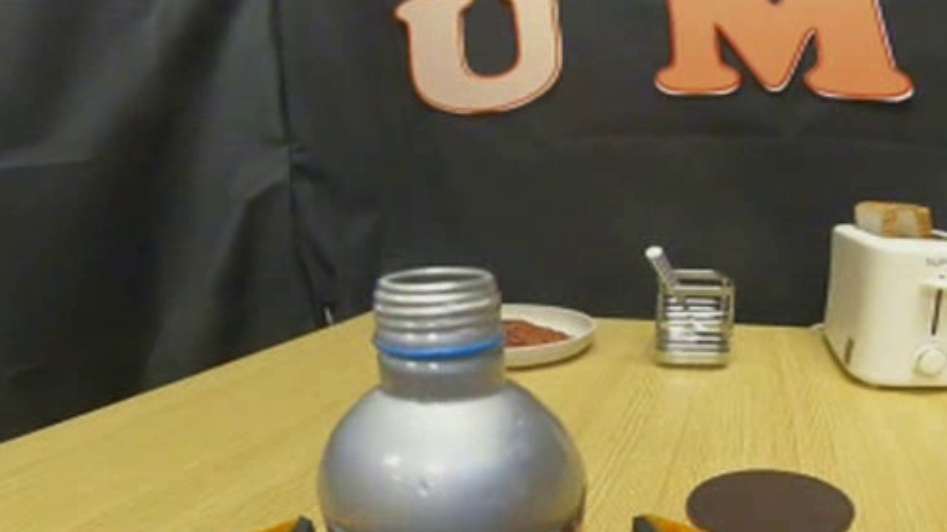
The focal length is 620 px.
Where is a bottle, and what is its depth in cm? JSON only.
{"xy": [449, 502], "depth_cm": 14.2}
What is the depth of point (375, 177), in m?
1.172
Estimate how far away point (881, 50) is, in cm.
64.4
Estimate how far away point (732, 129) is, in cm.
80.7
